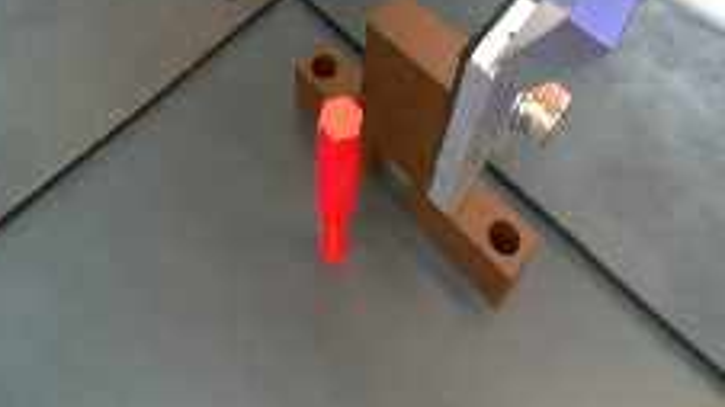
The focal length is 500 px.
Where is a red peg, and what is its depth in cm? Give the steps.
Position in the image: (338, 184)
Edge pixels: (316, 177), (358, 181)
Size in pixels = √((358 − 316)² + (181 − 177)²) = 42 px
Real size ≈ 2.2 cm
Distance from the camera = focal length × real size ÷ size in pixels = 500 × 2.2 ÷ 42 = 26.2 cm
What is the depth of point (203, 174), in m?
0.357
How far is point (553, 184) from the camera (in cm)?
33.0
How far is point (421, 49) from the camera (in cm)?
26.9
